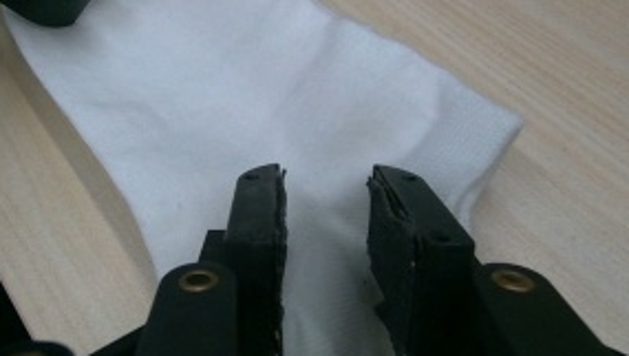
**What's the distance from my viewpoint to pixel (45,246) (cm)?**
12.1 cm

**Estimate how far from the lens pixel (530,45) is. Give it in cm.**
14.4 cm

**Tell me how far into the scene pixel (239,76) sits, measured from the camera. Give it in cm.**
13.5 cm

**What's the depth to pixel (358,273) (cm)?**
9.5 cm

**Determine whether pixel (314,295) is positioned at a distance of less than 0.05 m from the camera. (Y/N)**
N

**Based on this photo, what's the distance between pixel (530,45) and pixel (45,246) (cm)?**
14.8 cm

